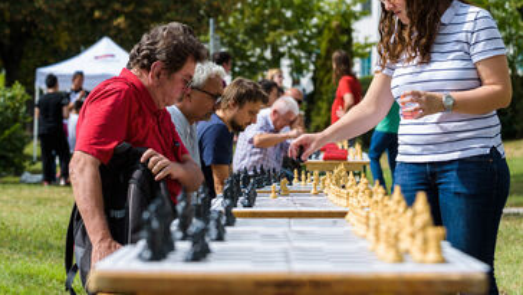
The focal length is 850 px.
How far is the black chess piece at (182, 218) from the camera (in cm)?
247.7
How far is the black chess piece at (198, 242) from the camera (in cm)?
211.9
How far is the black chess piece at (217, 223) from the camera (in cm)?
250.0
